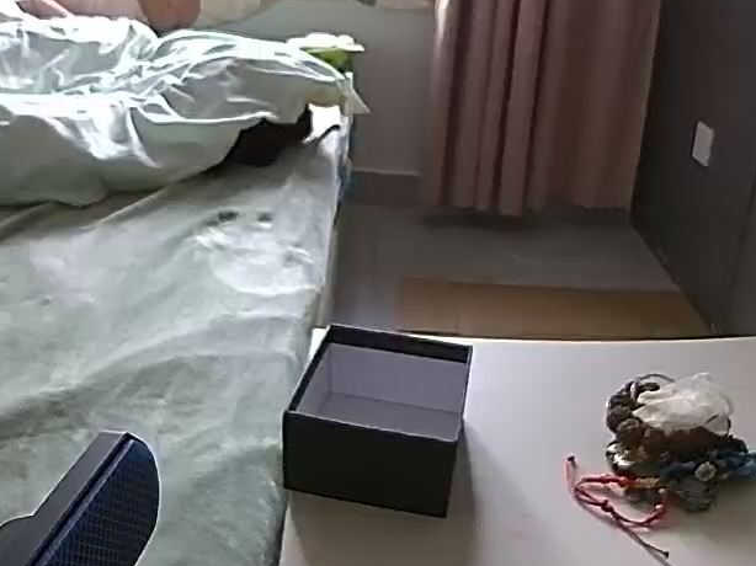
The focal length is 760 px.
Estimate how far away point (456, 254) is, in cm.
188.0
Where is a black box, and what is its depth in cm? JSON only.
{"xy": [377, 405], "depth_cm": 47.3}
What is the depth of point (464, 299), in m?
1.66
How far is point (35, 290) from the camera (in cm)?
61.4
